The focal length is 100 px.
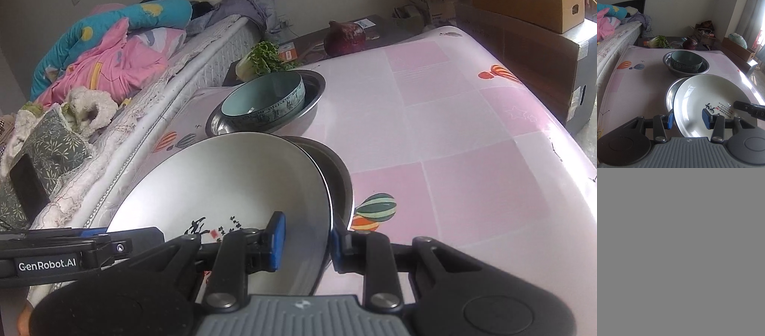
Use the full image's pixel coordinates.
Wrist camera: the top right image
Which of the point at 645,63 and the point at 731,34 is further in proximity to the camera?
the point at 731,34

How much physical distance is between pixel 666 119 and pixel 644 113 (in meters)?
0.15

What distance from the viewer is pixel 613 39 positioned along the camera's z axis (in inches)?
17.95

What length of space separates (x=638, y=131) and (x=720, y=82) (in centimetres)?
19.4

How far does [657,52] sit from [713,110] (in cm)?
40.1

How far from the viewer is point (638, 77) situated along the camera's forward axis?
12.25 inches

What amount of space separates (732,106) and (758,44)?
2694mm

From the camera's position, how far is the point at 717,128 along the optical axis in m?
0.07

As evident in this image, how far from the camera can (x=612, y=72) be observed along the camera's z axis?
329 millimetres

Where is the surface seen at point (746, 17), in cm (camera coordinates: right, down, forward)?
(101.2, -109.2, 99.1)

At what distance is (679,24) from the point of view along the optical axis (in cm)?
160.7

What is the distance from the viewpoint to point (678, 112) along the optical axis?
147mm

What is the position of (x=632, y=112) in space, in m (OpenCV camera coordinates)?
(-0.126, 0.071, 0.214)

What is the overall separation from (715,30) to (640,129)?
6.185 feet

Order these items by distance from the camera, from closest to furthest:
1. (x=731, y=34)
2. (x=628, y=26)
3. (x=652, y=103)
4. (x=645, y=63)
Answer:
(x=652, y=103), (x=645, y=63), (x=628, y=26), (x=731, y=34)

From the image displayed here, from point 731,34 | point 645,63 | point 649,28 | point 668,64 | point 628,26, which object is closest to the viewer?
point 668,64

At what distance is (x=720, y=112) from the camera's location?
0.18 metres

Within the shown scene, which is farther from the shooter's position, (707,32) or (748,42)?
(707,32)

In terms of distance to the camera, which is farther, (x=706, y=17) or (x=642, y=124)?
(x=706, y=17)

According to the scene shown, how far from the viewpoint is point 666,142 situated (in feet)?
0.19

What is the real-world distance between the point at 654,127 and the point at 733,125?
0.07 metres

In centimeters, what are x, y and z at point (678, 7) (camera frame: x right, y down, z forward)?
(-9.2, -140.1, 135.8)

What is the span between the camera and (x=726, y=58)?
1.848ft
